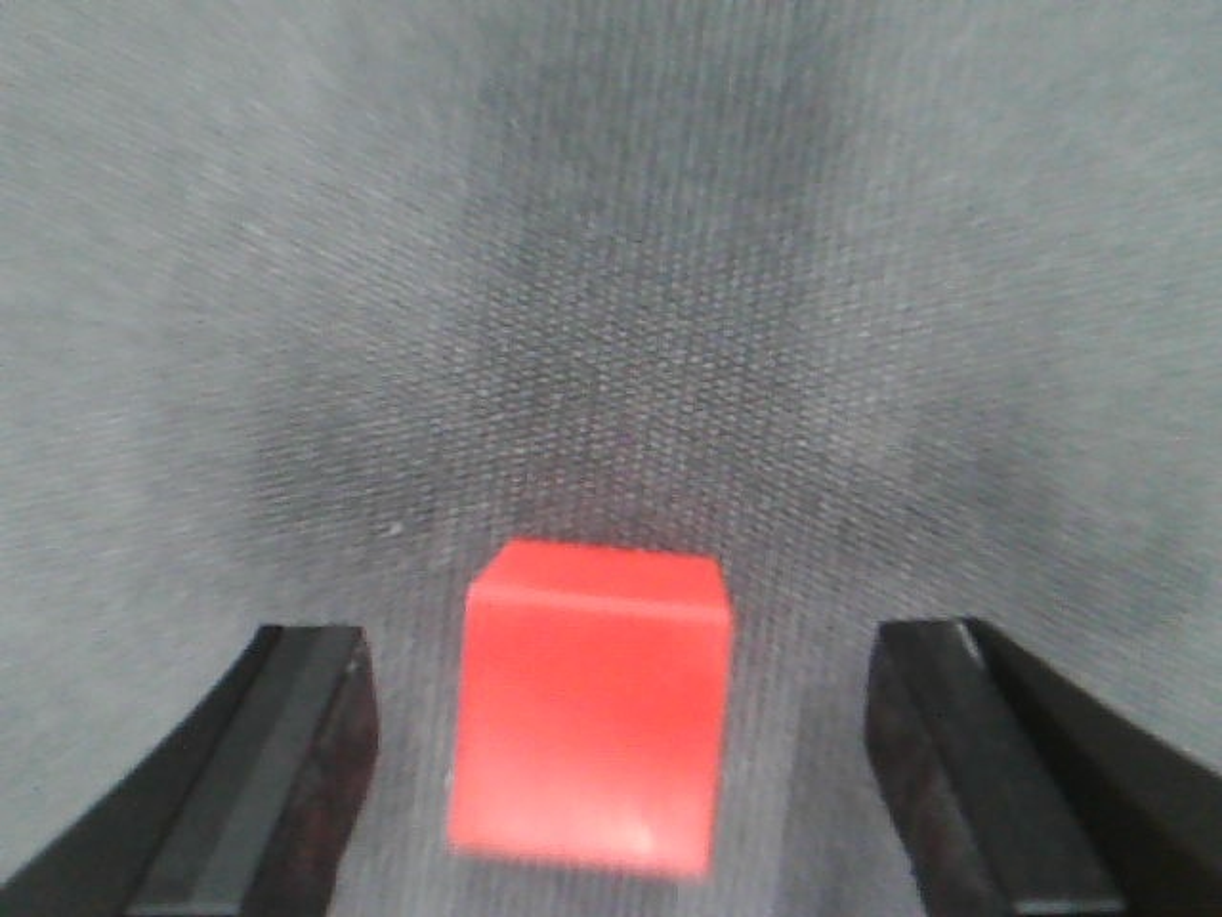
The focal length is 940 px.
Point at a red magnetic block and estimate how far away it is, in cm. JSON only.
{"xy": [596, 648], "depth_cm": 11.5}
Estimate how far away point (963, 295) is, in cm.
14.7
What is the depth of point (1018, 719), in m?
0.093
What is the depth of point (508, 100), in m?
0.147
